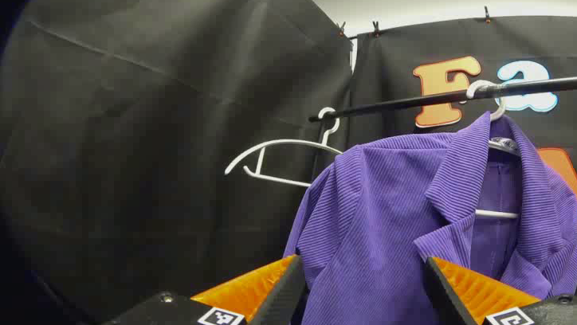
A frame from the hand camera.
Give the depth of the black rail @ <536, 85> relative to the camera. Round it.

18 cm

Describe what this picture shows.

A wrist or gripper camera looks at a clothes rail holding a jacket and an empty hanger, with dark sheeting and colourful letters behind.

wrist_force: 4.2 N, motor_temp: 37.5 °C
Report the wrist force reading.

The wrist force reading is 4.2 N.

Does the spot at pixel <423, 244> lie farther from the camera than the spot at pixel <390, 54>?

no

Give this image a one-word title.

Wardrobe

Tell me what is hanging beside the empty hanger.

A purple ribbed jacket is hanging next to it.

